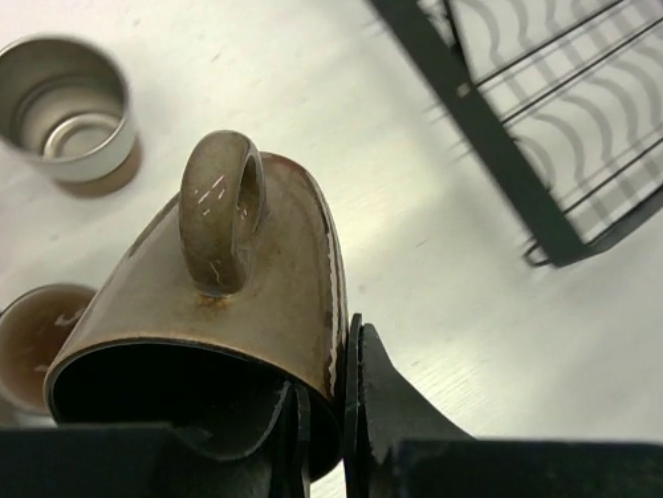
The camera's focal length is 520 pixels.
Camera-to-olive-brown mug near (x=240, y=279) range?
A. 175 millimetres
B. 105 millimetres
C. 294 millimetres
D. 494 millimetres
B
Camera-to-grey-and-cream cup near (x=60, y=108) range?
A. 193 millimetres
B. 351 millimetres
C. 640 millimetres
B
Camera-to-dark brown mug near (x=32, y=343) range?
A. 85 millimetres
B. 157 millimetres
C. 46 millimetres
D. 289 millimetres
D
